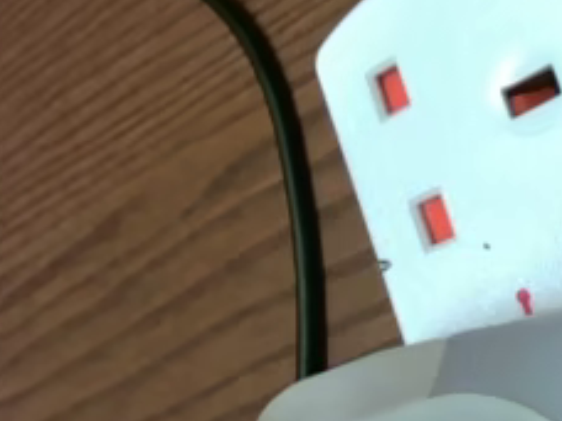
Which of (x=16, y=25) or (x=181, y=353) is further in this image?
(x=16, y=25)

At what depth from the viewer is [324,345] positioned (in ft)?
0.561

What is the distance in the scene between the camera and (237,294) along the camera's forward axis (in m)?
0.189

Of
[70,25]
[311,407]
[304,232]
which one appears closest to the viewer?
[311,407]

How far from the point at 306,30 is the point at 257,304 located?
61 mm

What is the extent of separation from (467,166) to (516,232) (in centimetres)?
1.3

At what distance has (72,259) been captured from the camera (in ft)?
0.752

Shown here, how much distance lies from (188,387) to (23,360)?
66mm

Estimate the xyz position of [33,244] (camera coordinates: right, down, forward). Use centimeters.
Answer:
(-6.6, 1.0, 24.1)

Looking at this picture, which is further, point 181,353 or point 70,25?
point 70,25

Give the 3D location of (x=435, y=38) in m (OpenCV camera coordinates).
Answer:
(0.024, -0.027, 0.123)

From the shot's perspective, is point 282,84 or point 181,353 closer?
point 282,84

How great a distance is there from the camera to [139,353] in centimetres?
21.2

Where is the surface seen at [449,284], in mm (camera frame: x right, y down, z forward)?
(26, 11, 121)

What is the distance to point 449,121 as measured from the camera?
12.1cm

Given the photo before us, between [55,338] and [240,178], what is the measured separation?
3.21 inches

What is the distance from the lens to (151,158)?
0.208 m

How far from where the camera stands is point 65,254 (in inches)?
9.11

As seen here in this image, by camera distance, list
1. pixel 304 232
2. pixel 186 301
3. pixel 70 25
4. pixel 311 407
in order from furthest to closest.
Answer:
pixel 70 25 > pixel 186 301 > pixel 304 232 > pixel 311 407

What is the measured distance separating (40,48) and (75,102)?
21 mm

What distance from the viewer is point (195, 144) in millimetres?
198

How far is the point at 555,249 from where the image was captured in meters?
0.109

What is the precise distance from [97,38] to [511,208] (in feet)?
0.457
